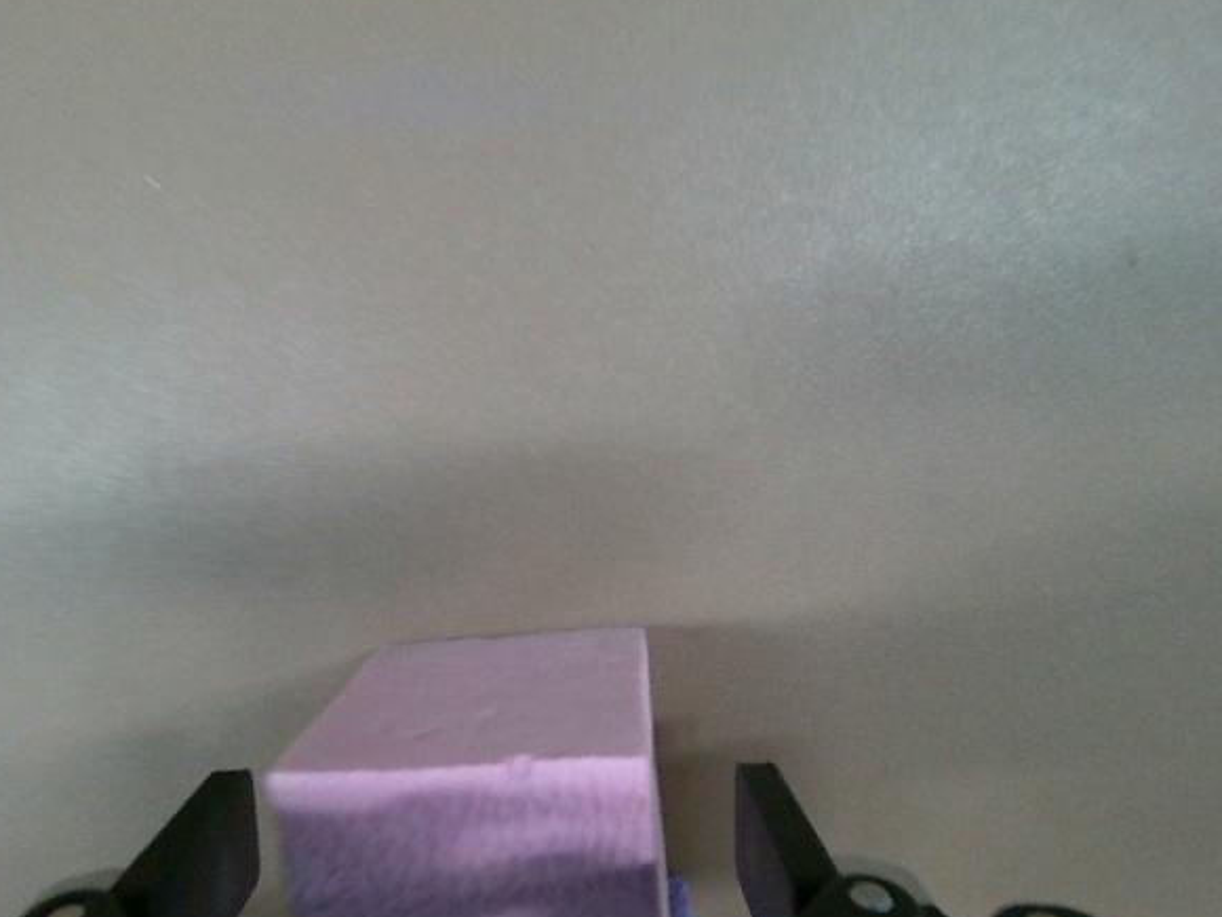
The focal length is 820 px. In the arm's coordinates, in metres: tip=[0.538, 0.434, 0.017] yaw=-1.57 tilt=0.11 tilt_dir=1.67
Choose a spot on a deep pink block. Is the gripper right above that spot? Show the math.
Deep pink block: pixel (466, 804)
Spot straight below the gripper: (499, 776)
Offset right in the picture ≈ 0.002 m
Offset up in the picture ≈ 0.016 m (measured in the arm's xy plane; from this camera angle, the point appears below the landing spot)
Picture right, in the arm's axes = (cos(yaw), sin(yaw)) = (cos(-1.57), sin(-1.57)) = (0.001, -1.000)
Picture up, in the arm's axes = (-sin(yaw), cos(yaw)) = (1.000, 0.001)
Move = offset right * picture right + offset up * picture up = 0.002 * (0.001, -1.000) + 0.016 * (1.000, 0.001) = (0.016, -0.002) m
Target = tip + move = (0.538, 0.434) + (0.016, -0.002) = (0.554, 0.432) m
Distance to move = sqrt(0.016^2 + (-0.002)^2) = 0.016 m
Lined up (within 0.02 m)? 0.016 < 0.02, so yes
